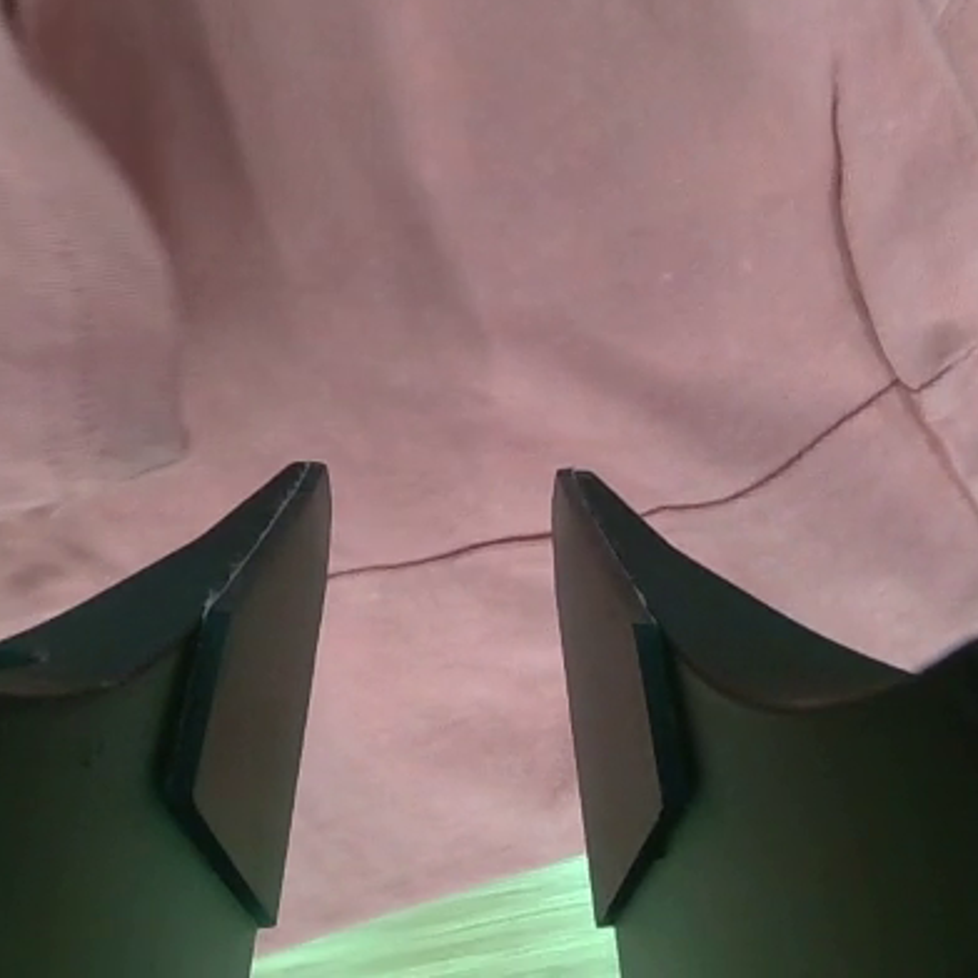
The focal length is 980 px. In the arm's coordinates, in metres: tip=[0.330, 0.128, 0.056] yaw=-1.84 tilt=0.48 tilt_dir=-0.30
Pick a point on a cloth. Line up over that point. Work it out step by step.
Cloth: pixel (140, 143)
Going straight down, the gripper lands at: (435, 386)
Error right in the image ≈ -0.051 m
Error up in the image ≈ 0.047 m
Image right, in the arm's axes = (cos(yaw), sin(yaw)) = (cos(-1.84), sin(-1.84)) = (-0.266, -0.964)
Image up, in the arm's axes = (-sin(yaw), cos(yaw)) = (0.964, -0.266)
Move = error right · image right + error up · image up = -0.051 · (-0.266, -0.964) + 0.047 · (0.964, -0.266) = (0.059, 0.037) m
New position = tip + move = (0.330, 0.128) + (0.059, 0.037) = (0.389, 0.165) m
Distance to move = √(0.059² + 0.037²) = 0.070 m
Lined up before moving (within 0.02 m)? 0.070 ≥ 0.02, so no
